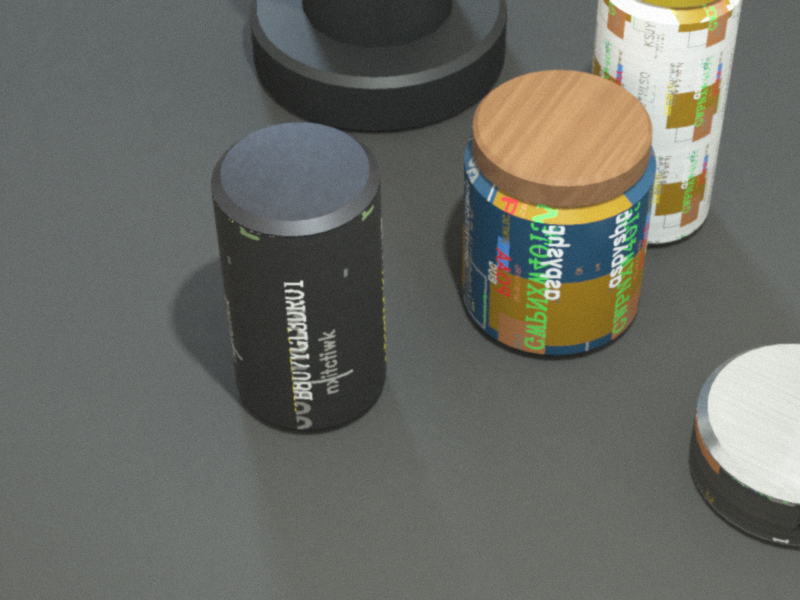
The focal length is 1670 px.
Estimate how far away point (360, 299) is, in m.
0.667
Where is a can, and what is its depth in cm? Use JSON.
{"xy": [302, 273], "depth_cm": 64.2}
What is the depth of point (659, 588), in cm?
65.5
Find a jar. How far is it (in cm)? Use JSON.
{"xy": [557, 211], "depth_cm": 67.9}
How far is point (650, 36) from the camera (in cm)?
70.0
